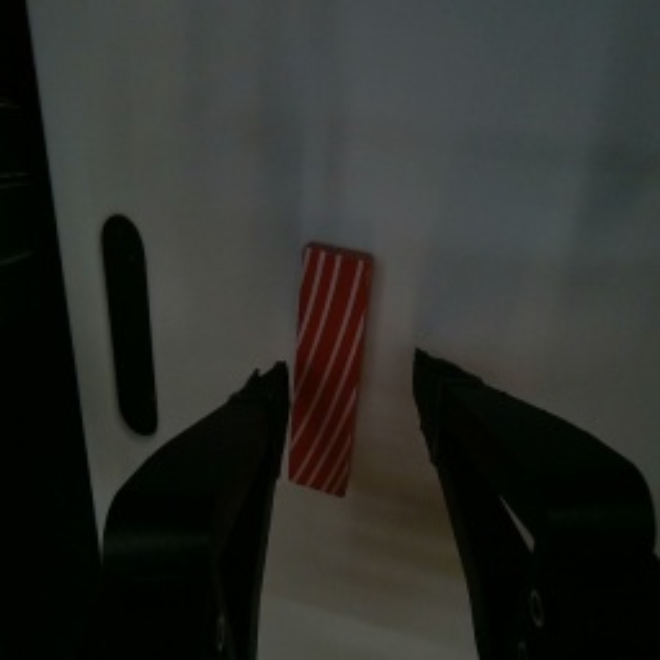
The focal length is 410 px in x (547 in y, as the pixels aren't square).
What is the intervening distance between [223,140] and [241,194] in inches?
0.59

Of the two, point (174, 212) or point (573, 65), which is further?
point (174, 212)

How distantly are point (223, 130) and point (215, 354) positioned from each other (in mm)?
65

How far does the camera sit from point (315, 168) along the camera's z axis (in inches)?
5.42

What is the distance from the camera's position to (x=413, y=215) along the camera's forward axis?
13.5 centimetres

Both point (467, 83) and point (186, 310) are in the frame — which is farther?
point (186, 310)

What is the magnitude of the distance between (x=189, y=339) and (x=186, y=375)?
1.3 centimetres

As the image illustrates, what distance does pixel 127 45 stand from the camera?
0.14 meters

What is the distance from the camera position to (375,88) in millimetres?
127

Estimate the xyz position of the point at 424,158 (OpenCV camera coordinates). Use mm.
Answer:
(29, -41, 130)

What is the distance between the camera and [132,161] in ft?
0.50

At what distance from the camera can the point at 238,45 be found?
133mm

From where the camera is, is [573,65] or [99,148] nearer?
[573,65]

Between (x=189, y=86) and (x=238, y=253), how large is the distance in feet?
0.15

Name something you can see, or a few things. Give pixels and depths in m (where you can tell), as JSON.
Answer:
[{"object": "white cutting board", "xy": [516, 207], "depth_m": 0.127}, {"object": "salmon", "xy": [333, 362]}]

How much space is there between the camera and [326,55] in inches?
5.05

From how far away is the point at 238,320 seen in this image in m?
0.16

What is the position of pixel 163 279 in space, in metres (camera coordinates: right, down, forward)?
(-0.068, -0.015, 0.162)
